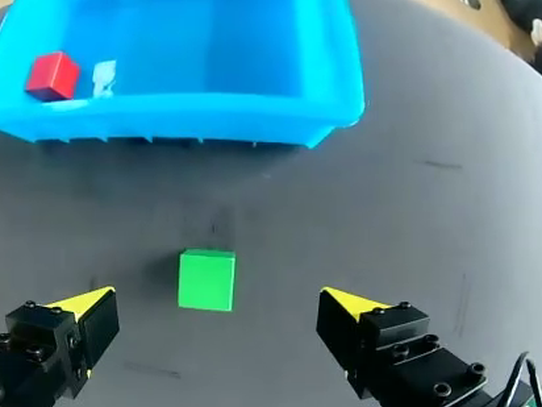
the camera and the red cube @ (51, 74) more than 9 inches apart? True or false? false
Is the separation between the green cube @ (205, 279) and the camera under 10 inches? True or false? true
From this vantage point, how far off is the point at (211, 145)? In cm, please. Its depth is about 17.4 centimeters.
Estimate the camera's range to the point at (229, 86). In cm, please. It's 17.7 centimeters away.
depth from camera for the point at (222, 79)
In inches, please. 7.0 inches, roughly.
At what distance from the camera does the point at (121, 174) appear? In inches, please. Estimated at 6.6 inches.
